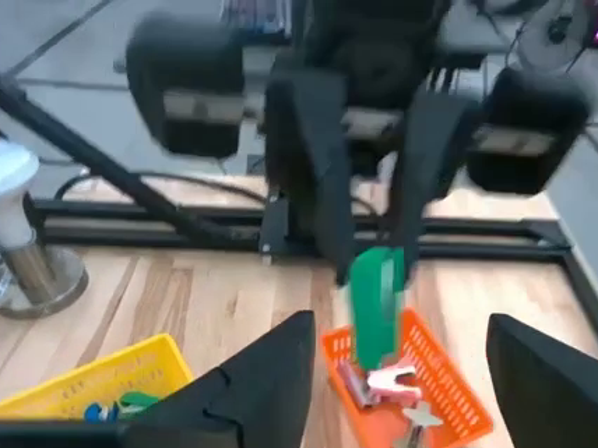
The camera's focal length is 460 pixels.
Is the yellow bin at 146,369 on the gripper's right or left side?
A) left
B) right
A

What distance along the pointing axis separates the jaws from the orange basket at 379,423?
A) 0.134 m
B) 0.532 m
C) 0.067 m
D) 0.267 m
D

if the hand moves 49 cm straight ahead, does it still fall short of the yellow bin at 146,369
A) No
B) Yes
A

